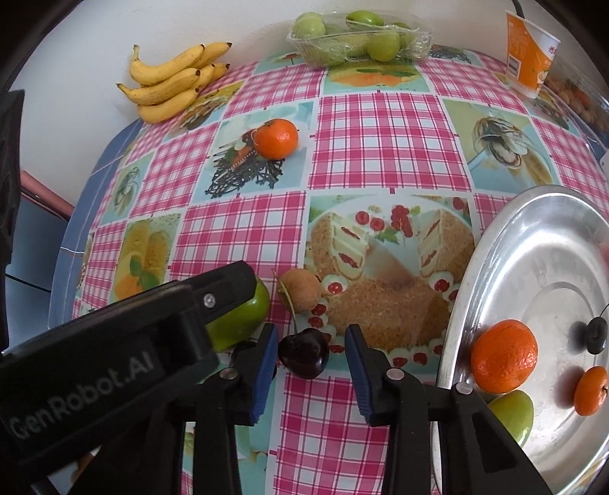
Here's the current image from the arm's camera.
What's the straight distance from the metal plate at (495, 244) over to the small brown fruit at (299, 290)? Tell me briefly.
About 4.2 inches, straight-line.
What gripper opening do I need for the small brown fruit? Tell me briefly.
0.9 inches
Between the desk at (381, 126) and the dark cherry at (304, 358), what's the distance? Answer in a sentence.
I'd say 7.3 inches.
